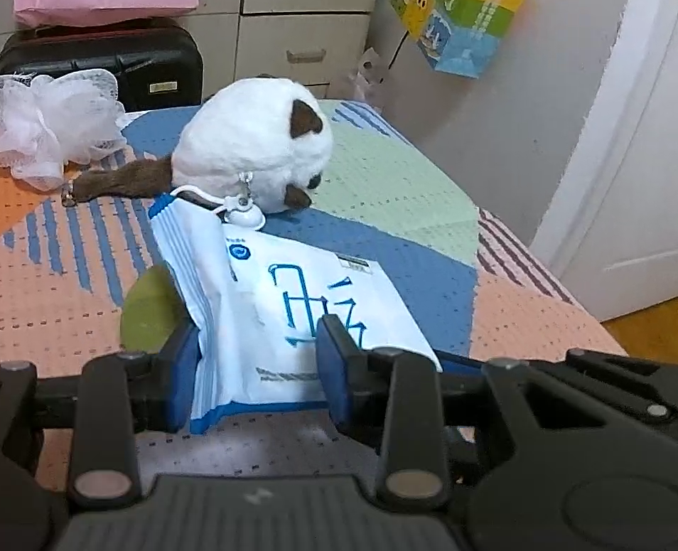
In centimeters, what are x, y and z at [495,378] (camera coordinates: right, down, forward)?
(3.0, 2.0, 9.8)

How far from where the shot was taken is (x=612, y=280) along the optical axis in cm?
114.3

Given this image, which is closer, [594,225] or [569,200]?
[569,200]

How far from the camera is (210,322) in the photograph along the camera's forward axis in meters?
0.151

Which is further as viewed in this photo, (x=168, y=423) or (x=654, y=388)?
(x=654, y=388)

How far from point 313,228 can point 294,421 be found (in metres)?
0.122

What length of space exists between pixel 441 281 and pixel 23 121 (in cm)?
25.2

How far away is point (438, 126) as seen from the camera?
108.4cm

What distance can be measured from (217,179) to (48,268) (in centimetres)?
9.7

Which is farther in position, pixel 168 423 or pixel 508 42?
pixel 508 42

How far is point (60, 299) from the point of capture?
0.220 meters

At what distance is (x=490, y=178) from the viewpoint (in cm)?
98.3

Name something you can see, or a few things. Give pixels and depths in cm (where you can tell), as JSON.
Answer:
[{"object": "white-and-brown plush cat", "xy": [257, 146], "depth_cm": 25.2}, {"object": "patterned bed cover", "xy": [392, 195], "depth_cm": 33.5}, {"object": "green disc", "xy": [151, 313]}, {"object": "black suitcase", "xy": [108, 64]}, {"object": "white-and-blue wet-wipe pack", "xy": [278, 302], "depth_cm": 17.3}, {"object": "white mesh bath puff", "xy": [44, 124]}]

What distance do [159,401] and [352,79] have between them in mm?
1185

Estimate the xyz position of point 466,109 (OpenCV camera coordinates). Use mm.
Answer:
(258, -316, 989)

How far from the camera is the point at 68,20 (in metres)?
0.708

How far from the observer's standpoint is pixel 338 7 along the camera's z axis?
1116 millimetres

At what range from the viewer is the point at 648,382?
0.557 feet
